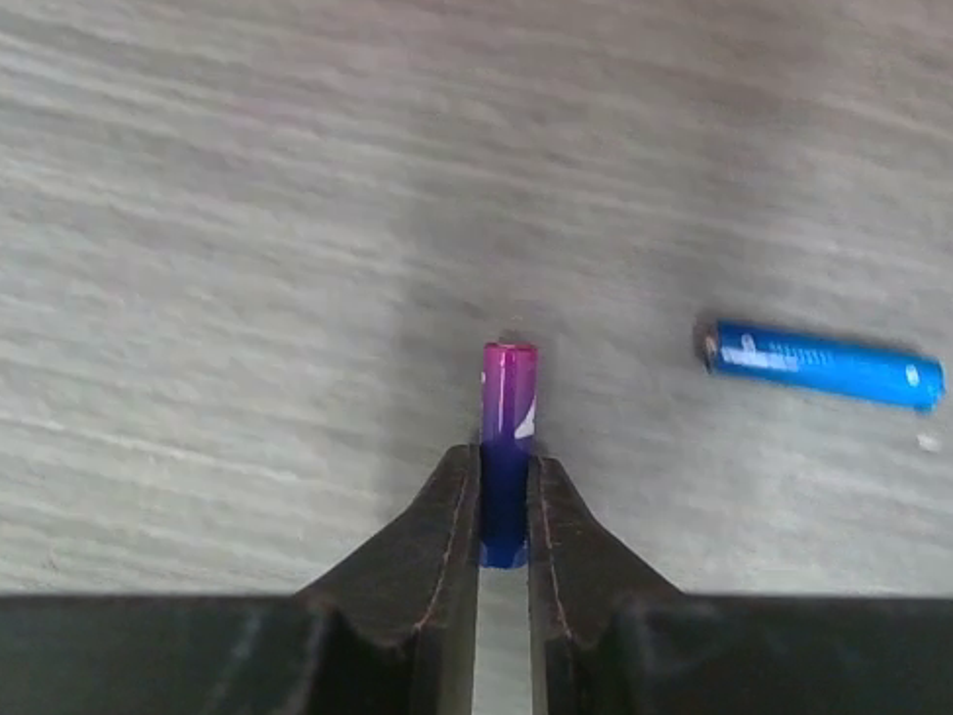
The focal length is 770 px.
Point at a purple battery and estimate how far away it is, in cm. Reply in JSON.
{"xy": [507, 381], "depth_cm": 14.0}
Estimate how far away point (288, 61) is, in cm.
14.2
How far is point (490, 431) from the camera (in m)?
0.142
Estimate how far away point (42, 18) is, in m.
0.142
